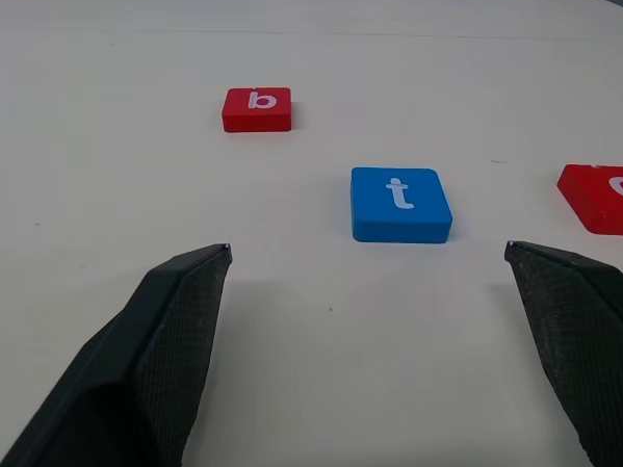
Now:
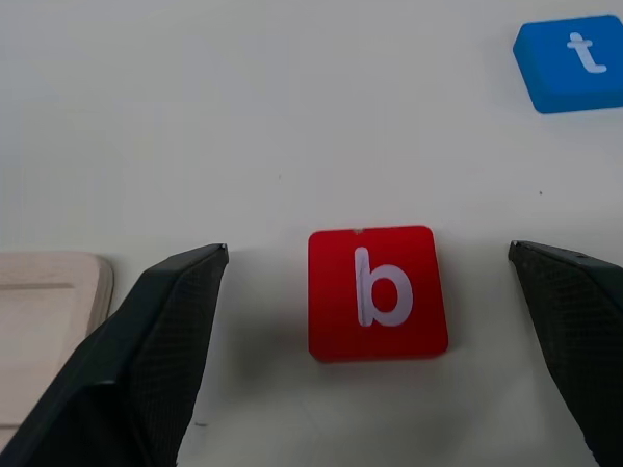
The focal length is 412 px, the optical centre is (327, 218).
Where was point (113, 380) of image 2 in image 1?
on the gripper
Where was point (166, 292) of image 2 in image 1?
on the gripper
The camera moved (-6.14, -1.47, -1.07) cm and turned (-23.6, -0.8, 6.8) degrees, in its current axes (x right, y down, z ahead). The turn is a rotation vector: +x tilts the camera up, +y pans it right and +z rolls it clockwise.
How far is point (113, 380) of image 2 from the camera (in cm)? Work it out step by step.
Match in image 1: it moves with the camera, so can't triangulate
Depth by eye ≈ 5.5 cm
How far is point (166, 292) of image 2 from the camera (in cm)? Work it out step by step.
Match in image 1: it moves with the camera, so can't triangulate
Depth by eye ≈ 6.9 cm
